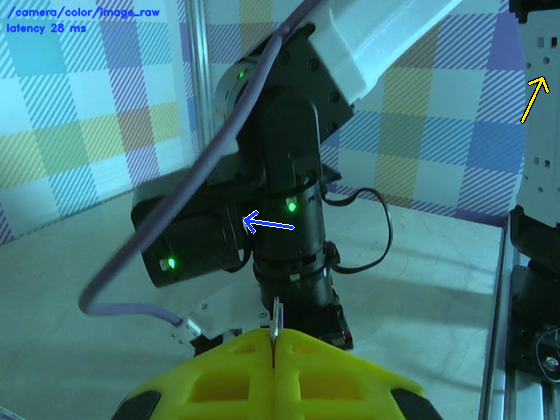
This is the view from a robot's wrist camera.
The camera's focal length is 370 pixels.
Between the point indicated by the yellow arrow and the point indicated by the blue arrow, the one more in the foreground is the point indicated by the blue arrow.
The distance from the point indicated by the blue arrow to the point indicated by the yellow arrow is 272 mm.
